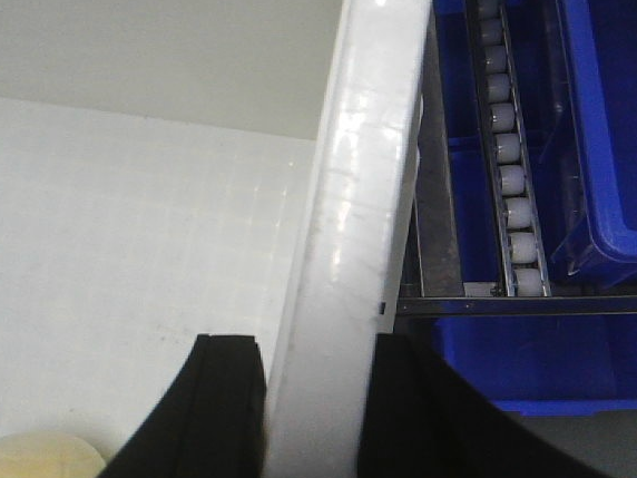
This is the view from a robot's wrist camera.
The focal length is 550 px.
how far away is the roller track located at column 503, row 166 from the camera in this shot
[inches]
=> 21.6
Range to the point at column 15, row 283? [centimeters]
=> 33.8
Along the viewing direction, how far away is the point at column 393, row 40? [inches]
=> 3.9
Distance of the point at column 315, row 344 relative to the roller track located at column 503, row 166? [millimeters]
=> 502
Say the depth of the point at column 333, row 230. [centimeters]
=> 9.3
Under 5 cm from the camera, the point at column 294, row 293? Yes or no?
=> No
